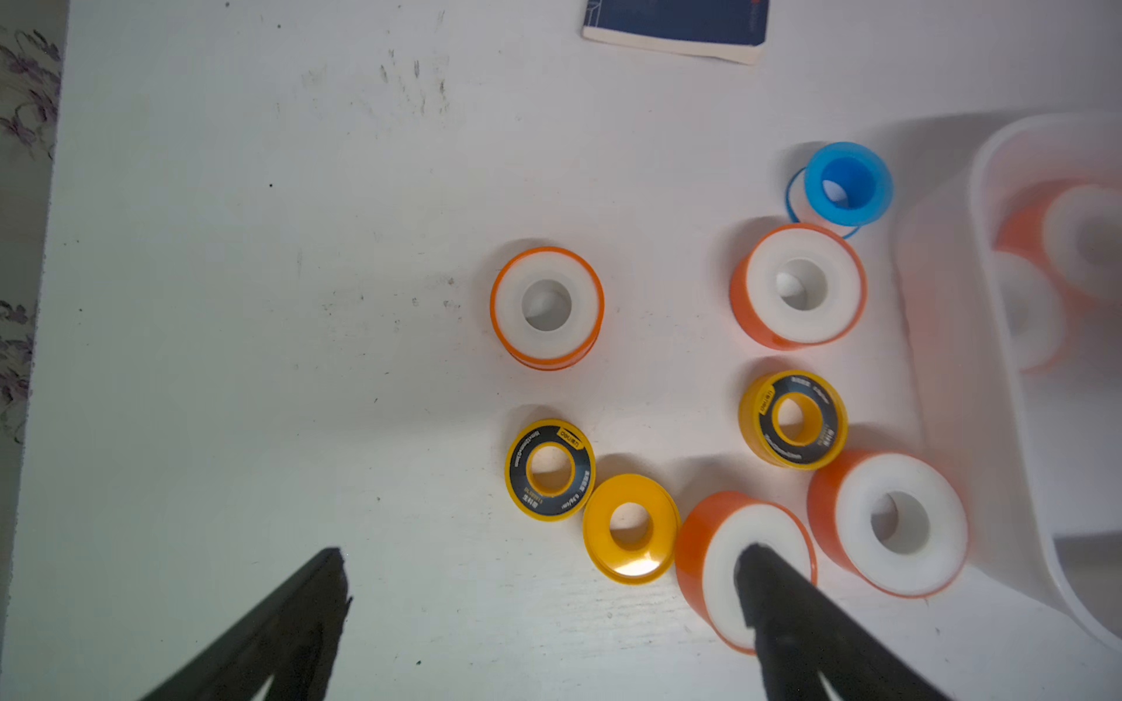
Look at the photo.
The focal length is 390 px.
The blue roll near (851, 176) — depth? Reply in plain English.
Around 259 mm.
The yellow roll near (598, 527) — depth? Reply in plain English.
Around 225 mm.
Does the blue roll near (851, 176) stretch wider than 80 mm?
nope
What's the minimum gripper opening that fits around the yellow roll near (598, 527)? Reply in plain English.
Something like 53 mm.
